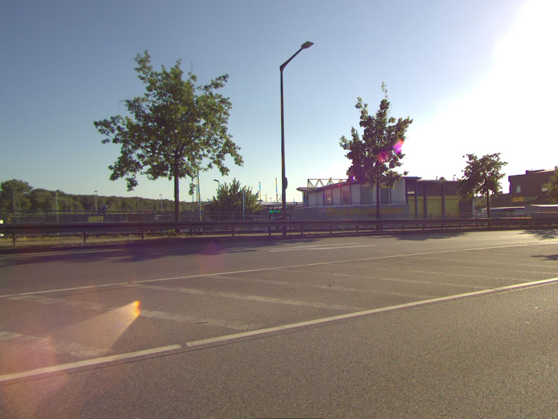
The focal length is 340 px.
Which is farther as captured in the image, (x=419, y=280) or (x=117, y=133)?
(x=117, y=133)

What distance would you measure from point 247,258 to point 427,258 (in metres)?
5.35

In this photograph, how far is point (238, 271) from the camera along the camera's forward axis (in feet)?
25.4

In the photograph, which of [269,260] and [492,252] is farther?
[492,252]

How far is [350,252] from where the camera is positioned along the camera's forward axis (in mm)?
11264

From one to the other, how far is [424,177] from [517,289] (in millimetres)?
39662

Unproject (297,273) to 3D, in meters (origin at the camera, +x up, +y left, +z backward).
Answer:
(-1.39, -0.43, -7.74)

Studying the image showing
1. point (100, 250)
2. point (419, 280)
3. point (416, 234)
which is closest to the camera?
point (419, 280)

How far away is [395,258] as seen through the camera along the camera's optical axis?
10.1 m

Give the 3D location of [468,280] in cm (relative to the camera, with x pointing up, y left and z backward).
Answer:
(-145, -402, -711)

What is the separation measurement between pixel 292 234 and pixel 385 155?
28.9ft

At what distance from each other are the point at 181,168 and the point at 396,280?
11.4 m

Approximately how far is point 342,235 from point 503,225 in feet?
55.1

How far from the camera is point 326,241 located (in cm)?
1470

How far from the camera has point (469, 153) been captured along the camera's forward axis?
93.1 feet

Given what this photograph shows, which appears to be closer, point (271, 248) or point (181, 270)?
point (181, 270)

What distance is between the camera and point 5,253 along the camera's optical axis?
1033 cm

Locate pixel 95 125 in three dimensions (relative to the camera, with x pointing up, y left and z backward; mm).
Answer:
(3310, 7492, -14371)

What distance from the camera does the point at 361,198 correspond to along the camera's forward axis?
4010 centimetres

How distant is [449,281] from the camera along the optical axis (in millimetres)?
6983

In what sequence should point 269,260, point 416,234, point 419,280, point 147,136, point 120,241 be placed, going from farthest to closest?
point 416,234
point 147,136
point 120,241
point 269,260
point 419,280

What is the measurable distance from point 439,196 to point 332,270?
1664 inches

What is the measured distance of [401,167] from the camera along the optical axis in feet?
71.6
